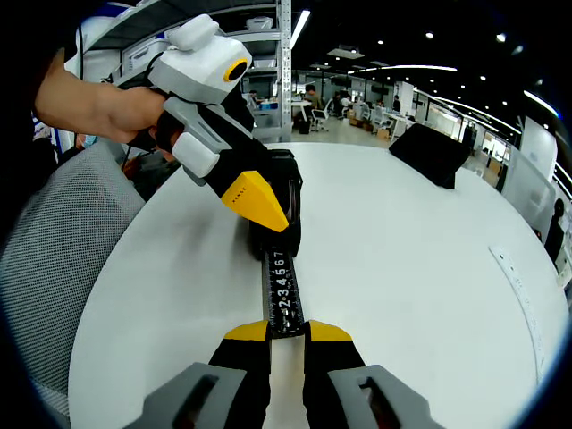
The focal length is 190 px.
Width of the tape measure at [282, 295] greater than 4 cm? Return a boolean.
False

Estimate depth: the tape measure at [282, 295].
12.7 cm

